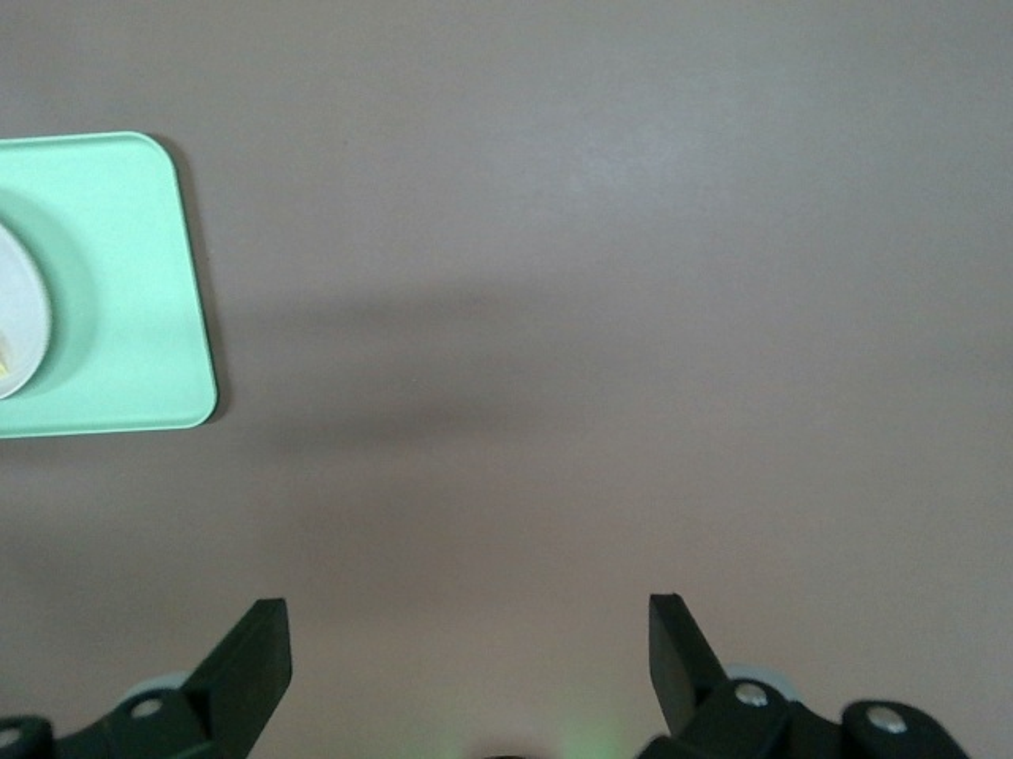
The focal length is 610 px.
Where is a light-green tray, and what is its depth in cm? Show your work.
Location: (89, 201)
Opposite edges: (91, 134), (109, 431)
Apparent size = √((109 - 91)² + (431 - 134)²) = 298 px
Physical size ≈ 27.2 cm
Depth = focal length · physical size / apparent size = 610 · 27.2 / 298 = 55.7 cm
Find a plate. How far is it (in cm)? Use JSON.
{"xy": [26, 320], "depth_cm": 56.4}
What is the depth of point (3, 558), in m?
0.641
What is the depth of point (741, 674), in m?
0.644
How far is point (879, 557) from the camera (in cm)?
60.8
